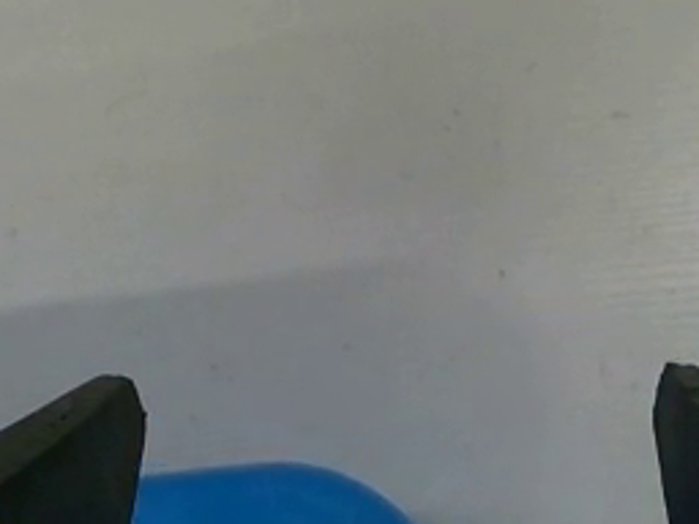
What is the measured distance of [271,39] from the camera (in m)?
0.399

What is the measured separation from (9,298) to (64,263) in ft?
0.089

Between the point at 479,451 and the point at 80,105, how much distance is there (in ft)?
0.667

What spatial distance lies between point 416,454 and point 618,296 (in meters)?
0.085

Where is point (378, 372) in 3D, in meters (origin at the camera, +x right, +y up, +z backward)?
(0.010, -0.038, -0.369)

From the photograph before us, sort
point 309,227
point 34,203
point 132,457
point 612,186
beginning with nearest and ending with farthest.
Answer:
1. point 132,457
2. point 612,186
3. point 309,227
4. point 34,203

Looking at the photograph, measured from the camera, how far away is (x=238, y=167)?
39.7 cm

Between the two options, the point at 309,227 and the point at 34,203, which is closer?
the point at 309,227

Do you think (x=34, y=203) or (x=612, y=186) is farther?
(x=34, y=203)

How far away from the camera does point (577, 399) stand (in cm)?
34.4

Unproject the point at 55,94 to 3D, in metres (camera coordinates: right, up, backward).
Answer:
(-0.113, 0.065, -0.429)

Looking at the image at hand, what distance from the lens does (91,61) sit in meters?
0.425

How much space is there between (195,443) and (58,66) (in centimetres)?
15.7

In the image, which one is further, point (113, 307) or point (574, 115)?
point (113, 307)

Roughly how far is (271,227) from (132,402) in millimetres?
243

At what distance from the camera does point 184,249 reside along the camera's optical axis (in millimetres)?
401

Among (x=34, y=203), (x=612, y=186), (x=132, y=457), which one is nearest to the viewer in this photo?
(x=132, y=457)

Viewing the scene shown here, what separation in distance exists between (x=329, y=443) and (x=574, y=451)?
3.32 inches

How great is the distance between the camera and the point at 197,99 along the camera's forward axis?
1.333 ft

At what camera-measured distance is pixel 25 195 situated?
1.403ft

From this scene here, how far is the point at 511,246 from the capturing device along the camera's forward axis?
1.174 ft

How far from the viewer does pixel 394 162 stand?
14.80 inches

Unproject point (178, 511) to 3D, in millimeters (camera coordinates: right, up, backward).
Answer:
(-39, -58, -253)
